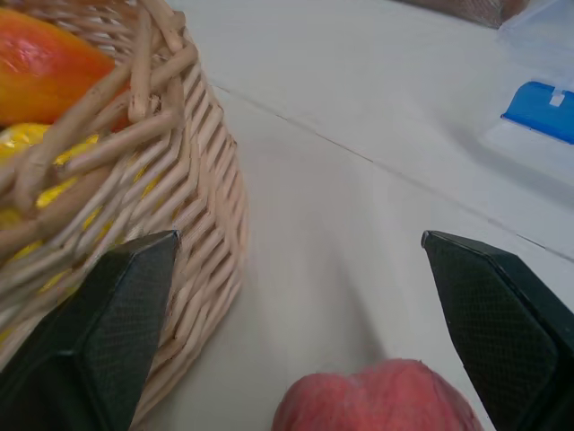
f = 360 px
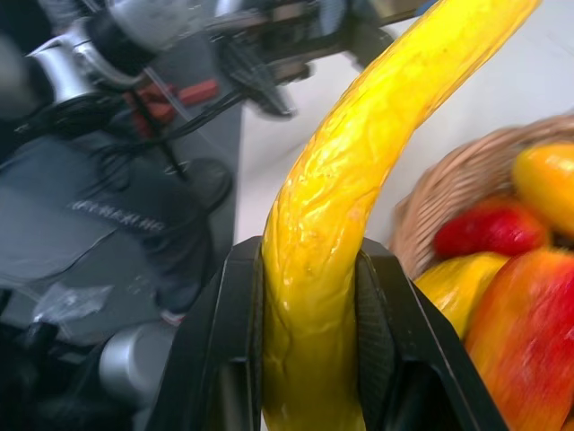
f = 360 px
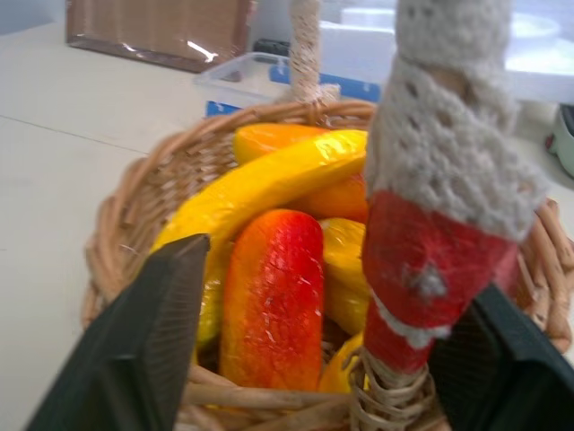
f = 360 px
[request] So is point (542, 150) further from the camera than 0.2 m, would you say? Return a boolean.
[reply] true
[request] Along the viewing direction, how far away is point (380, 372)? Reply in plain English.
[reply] From the lens, point (380, 372) is about 0.072 m away.
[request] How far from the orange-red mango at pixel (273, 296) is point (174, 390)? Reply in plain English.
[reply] Point (174, 390) and the orange-red mango at pixel (273, 296) are 0.083 m apart.
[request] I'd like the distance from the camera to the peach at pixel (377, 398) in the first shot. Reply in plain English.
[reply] The range from the camera to the peach at pixel (377, 398) in the first shot is 0.078 m.
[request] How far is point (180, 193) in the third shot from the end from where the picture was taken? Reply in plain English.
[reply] The picture puts point (180, 193) in the third shot from the end at a depth of 0.104 m.
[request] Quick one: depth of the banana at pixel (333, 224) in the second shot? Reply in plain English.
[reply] The banana at pixel (333, 224) in the second shot has a depth from the camera of 0.072 m.
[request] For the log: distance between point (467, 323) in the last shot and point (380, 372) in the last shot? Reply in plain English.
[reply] Point (380, 372) in the last shot lies at a distance from point (467, 323) in the last shot of about 0.020 m.
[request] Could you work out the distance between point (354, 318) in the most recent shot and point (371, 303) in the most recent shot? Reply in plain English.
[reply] The distance of point (354, 318) in the most recent shot from point (371, 303) in the most recent shot is about 0.117 m.
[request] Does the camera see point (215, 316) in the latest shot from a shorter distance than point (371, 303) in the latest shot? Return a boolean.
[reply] false
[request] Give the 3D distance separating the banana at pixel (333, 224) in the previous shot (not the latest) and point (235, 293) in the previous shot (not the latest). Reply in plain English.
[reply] A string stretched from the banana at pixel (333, 224) in the previous shot (not the latest) to point (235, 293) in the previous shot (not the latest) would measure 0.024 m.
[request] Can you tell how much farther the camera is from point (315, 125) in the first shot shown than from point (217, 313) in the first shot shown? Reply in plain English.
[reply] Relative to point (217, 313) in the first shot shown, point (315, 125) in the first shot shown is further back by 0.113 m.
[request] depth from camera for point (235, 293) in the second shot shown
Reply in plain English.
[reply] From the lens, point (235, 293) in the second shot shown is about 0.067 m away.
